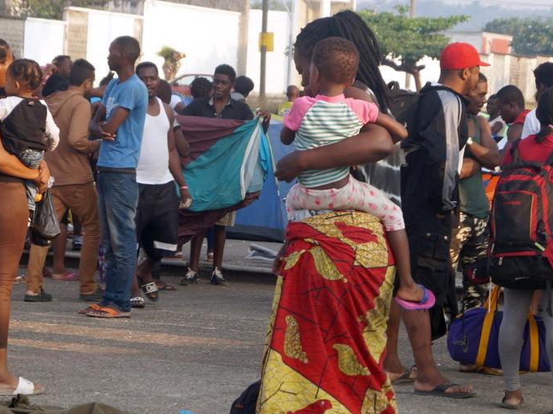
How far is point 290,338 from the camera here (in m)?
4.49

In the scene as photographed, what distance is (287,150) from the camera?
1246cm

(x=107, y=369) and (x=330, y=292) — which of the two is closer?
(x=330, y=292)

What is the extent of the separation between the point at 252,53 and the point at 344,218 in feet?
200

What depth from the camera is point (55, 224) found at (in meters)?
7.20

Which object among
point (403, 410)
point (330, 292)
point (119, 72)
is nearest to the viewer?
point (330, 292)

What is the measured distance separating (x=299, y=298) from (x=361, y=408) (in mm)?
466

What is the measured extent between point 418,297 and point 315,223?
56 centimetres

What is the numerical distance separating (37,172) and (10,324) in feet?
8.35

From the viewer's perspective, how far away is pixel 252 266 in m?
12.5

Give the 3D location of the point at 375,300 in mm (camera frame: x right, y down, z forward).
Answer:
(368, 349, 4545)

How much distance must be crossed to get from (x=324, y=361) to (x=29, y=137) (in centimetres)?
272

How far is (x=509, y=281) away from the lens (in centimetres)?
632

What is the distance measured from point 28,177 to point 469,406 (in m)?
2.70

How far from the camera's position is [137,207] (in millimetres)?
9688

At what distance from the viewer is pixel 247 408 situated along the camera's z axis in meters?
4.79

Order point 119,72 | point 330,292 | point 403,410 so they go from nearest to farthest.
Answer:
point 330,292 < point 403,410 < point 119,72

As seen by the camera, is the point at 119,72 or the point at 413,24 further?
the point at 413,24

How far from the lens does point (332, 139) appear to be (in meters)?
4.73

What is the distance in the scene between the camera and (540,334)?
6.93 meters

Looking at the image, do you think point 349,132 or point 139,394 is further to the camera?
point 139,394

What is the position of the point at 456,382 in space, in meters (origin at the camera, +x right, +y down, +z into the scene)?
(1.08, 1.06, 7.32)

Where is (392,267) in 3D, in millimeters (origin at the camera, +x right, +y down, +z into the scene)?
(445, 230, 4661)
